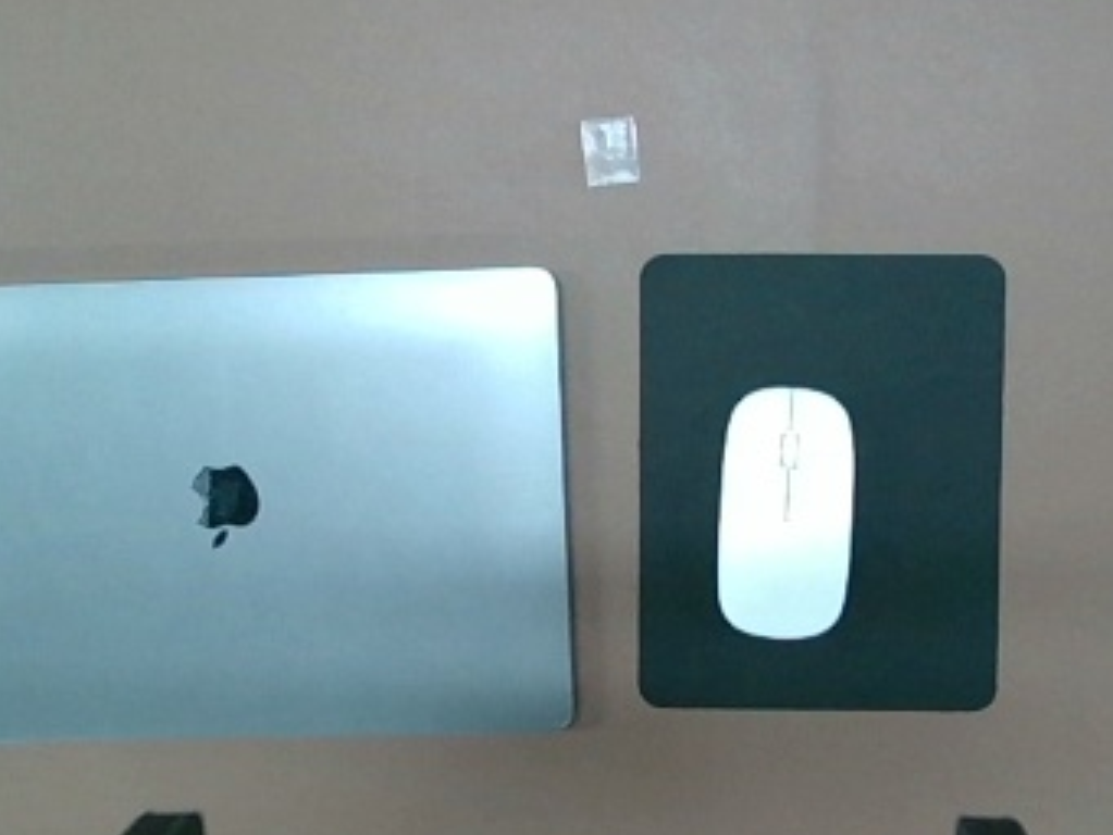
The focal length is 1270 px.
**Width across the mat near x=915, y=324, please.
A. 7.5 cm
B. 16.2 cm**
B. 16.2 cm

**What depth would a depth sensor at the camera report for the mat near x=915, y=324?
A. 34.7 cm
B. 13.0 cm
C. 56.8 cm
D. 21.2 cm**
C. 56.8 cm

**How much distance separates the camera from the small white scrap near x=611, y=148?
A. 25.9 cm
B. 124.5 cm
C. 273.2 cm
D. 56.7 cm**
D. 56.7 cm

